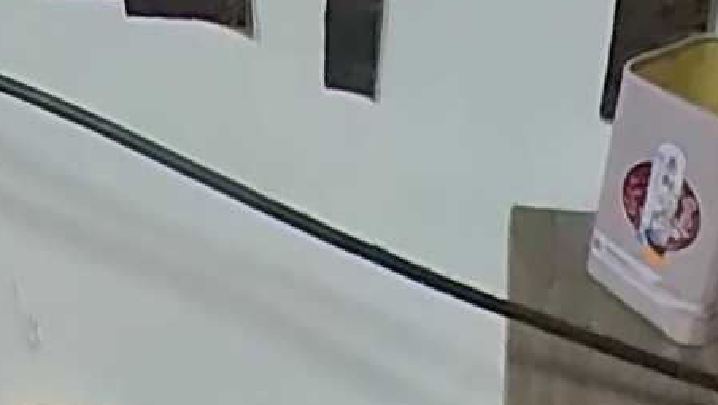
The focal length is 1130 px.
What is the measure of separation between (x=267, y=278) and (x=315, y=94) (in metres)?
0.11

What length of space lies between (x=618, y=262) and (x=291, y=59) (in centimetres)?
17.5

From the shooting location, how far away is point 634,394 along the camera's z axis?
19.35 inches

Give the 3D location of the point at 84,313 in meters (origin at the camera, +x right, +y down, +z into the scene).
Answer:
(-0.161, 0.065, 0.656)

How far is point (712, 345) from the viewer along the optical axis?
514 mm

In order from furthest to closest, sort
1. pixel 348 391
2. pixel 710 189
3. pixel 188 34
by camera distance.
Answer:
pixel 348 391, pixel 188 34, pixel 710 189

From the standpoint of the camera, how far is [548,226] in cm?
56.7

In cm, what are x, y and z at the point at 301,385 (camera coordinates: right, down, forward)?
(-3.5, 11.1, 68.7)

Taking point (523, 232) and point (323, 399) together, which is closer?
point (523, 232)

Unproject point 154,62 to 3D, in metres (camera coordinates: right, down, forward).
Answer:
(-0.097, -0.066, 0.537)

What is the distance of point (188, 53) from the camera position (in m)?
0.53

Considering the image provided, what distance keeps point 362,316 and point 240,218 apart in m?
0.11

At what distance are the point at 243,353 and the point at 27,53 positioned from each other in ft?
0.73

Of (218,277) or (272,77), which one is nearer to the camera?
(272,77)

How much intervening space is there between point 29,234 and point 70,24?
5.71 inches

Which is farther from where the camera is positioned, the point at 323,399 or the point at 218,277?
the point at 323,399

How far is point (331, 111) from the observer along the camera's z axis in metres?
0.55

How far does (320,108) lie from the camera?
0.55 metres

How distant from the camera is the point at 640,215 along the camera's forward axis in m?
0.50

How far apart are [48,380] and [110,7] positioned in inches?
11.50

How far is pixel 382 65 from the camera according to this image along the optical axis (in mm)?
532

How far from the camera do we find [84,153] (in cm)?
54.3

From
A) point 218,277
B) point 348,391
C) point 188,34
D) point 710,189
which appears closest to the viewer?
point 710,189
